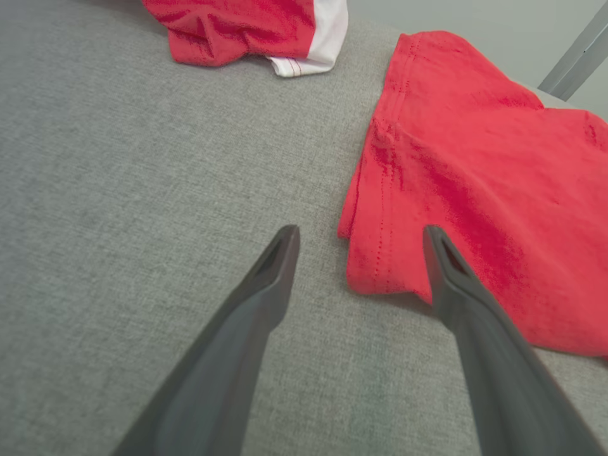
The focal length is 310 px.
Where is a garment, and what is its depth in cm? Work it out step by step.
Pixel: (290, 30)
Opposite edges: (168, 38), (344, 38)
Size in the image = 344 - 168 = 176 px
Actual size ~ 11.2 cm
Depth = focal length * actual size / size in the image = 310 * 11.2 / 176 = 19.7 cm
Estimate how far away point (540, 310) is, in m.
0.141
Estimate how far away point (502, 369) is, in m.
0.063
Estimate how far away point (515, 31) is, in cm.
57.5
